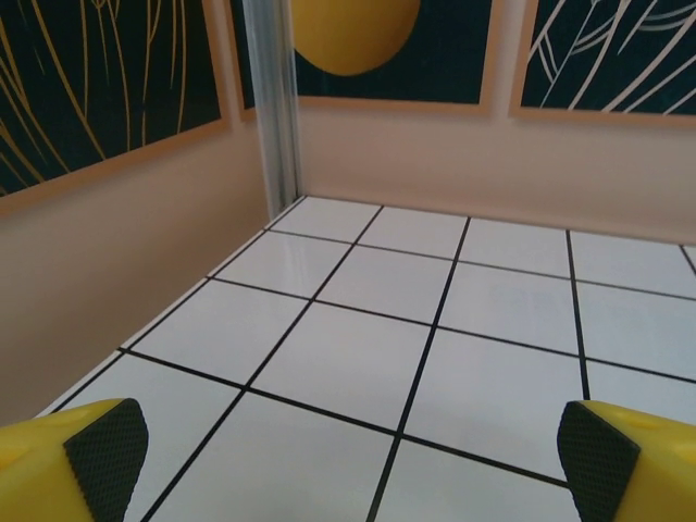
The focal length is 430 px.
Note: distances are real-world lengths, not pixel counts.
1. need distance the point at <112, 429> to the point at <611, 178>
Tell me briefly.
Best guess: 0.494 m.
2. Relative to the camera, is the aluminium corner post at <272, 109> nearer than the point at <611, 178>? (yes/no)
no
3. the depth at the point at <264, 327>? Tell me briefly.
Close to 0.322 m.
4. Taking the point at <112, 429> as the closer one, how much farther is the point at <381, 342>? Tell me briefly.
Close to 0.221 m.
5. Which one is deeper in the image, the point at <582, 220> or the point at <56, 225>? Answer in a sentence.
The point at <582, 220> is further away.
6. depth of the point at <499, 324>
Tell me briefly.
Roughly 0.317 m from the viewpoint.
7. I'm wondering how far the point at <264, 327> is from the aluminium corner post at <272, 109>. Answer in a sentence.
They're about 0.301 m apart.
